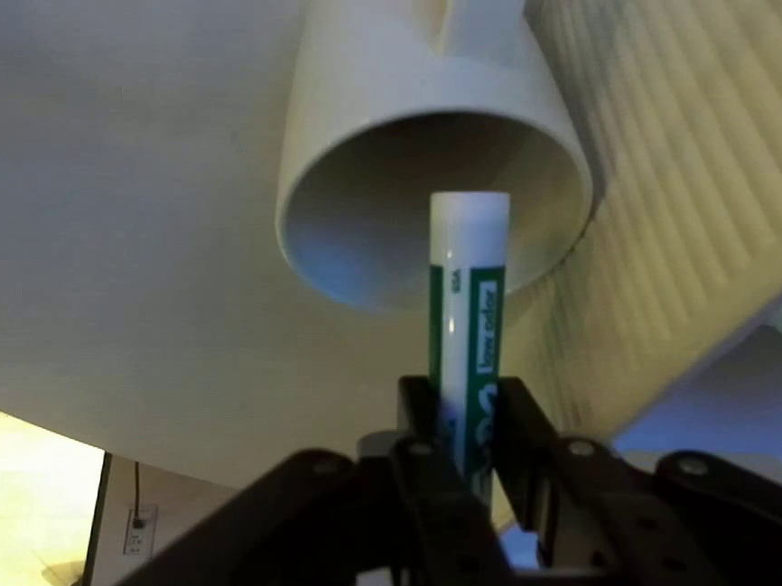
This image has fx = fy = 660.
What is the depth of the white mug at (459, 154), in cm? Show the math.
Physical span ≈ 7.2 cm
Endpoints: (282, 154), (583, 154)
Apparent span = 583 - 282 = 301 px
Depth = focal length · physical span / apparent span = 660 · 7.2 / 301 = 15.8 cm
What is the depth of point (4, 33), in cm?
24.2
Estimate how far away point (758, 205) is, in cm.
11.2
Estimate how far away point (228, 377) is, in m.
0.477
